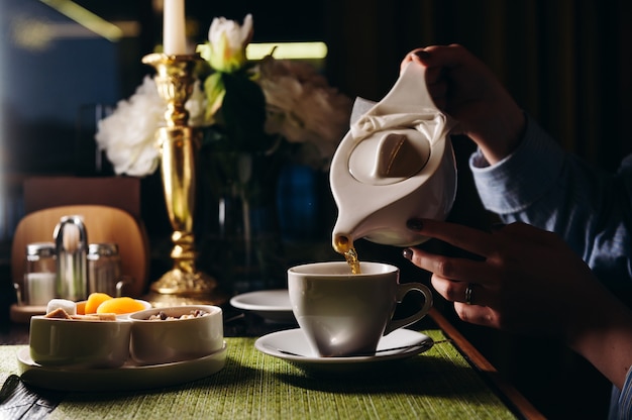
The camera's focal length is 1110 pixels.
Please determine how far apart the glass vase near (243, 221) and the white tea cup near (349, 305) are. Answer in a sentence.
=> The distance from the glass vase near (243, 221) to the white tea cup near (349, 305) is 52.2 centimetres.
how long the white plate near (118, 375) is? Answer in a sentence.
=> Judging from the image, the white plate near (118, 375) is about 16.0 centimetres long.
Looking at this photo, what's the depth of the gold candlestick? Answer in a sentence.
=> Seen from the camera, the gold candlestick lies at a depth of 127.6 centimetres.
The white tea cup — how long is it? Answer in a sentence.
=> Based on the photo, the length of the white tea cup is estimated at 11.3 centimetres.
